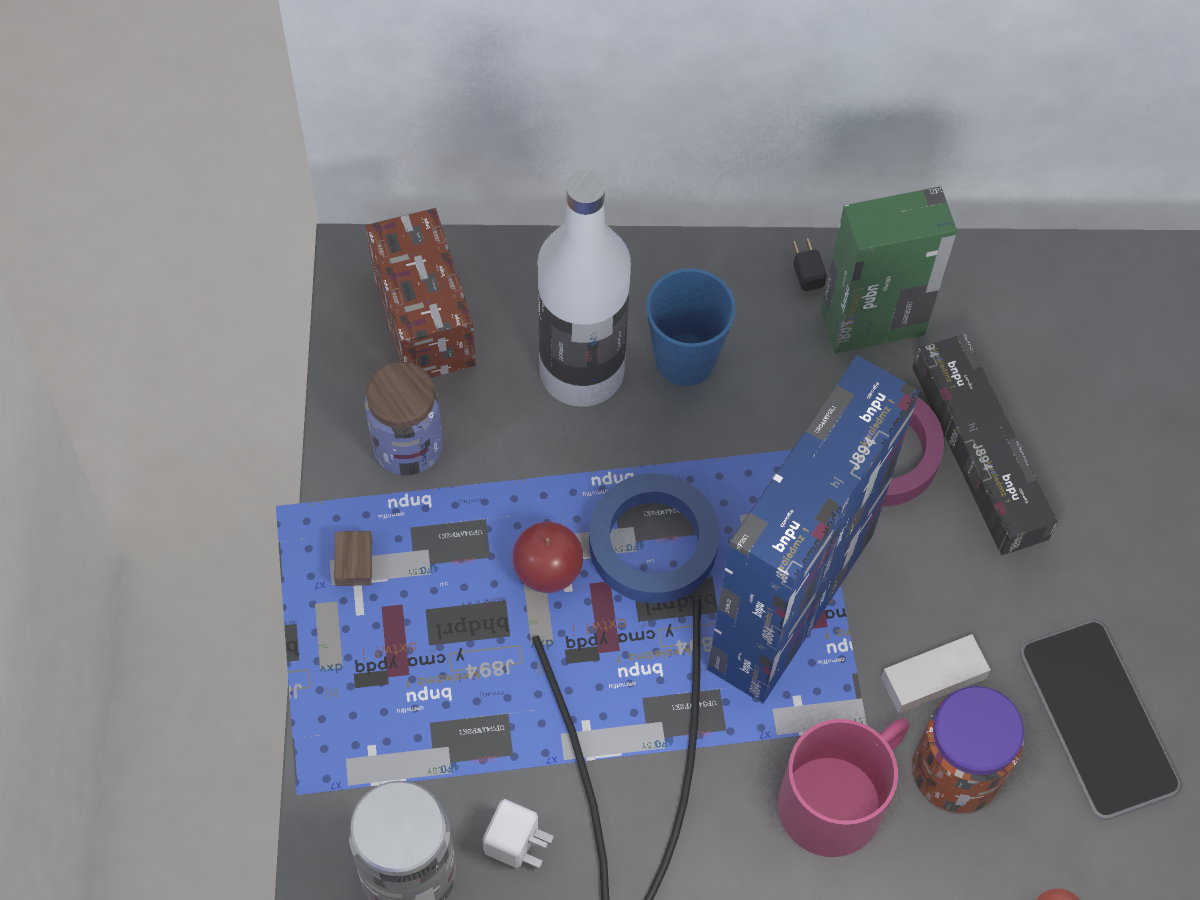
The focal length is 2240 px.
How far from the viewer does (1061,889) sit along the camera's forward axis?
1.760 meters

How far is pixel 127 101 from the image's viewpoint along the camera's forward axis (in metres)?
3.080

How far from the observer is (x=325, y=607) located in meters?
1.886

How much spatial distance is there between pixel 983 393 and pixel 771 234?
0.256m

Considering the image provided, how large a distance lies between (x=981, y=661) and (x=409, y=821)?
0.505 metres

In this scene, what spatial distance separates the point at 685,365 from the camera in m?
1.935

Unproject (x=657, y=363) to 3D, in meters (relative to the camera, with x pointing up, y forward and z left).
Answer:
(0.076, 1.974, -0.051)

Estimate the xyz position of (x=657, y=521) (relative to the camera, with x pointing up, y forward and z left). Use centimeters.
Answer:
(-6.2, 192.6, -5.0)

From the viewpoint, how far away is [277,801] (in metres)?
2.655

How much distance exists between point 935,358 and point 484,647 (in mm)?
468

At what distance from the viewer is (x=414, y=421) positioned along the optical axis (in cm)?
185.2

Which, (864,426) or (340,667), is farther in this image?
(340,667)

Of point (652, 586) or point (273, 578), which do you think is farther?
point (273, 578)

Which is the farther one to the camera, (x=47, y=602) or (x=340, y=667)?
(x=47, y=602)

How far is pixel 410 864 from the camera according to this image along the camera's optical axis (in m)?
1.653

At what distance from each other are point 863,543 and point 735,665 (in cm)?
16.4

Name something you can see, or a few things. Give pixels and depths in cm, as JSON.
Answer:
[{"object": "jar", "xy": [968, 749], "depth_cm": 172.6}]

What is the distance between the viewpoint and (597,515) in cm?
190.1
